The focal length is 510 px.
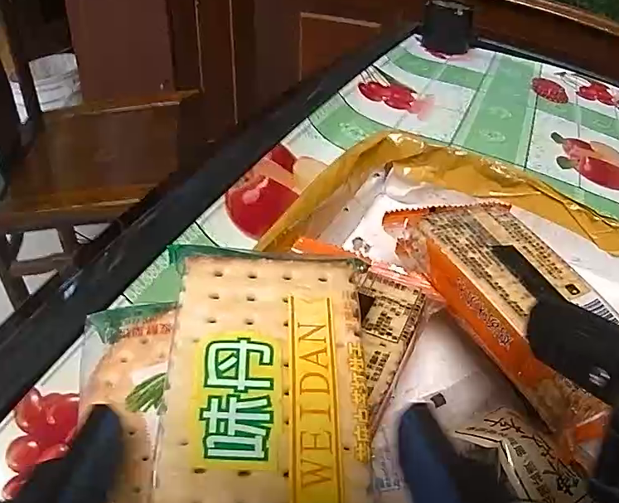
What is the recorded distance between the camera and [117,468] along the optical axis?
108mm

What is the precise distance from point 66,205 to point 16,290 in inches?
8.82

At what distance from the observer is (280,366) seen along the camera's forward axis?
0.115 meters

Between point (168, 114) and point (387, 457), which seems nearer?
point (387, 457)

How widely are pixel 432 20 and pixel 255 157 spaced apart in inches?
13.99

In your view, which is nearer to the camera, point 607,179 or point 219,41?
point 607,179

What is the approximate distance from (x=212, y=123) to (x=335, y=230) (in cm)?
134.3

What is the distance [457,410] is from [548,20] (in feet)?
3.835

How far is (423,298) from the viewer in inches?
7.41

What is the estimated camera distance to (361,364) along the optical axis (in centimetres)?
11.8

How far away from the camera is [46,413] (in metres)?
0.175

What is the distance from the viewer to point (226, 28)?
1.331m

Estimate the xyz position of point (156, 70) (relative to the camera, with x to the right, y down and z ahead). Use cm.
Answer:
(-43.4, -53.0, 137.3)

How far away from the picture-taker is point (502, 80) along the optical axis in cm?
49.6

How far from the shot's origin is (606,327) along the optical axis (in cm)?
11.0

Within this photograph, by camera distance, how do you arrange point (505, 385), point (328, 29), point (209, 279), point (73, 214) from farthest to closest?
point (328, 29) > point (73, 214) > point (505, 385) > point (209, 279)

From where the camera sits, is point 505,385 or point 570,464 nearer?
point 570,464

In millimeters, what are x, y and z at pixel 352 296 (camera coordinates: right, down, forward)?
(11, 11, 132)

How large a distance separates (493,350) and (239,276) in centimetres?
9.6

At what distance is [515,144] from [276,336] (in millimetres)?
334

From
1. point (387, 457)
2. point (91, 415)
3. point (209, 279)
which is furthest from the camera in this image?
point (387, 457)

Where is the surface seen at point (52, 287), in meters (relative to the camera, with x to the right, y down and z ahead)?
(-0.130, 0.018, 0.235)

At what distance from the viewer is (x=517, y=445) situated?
0.451 feet
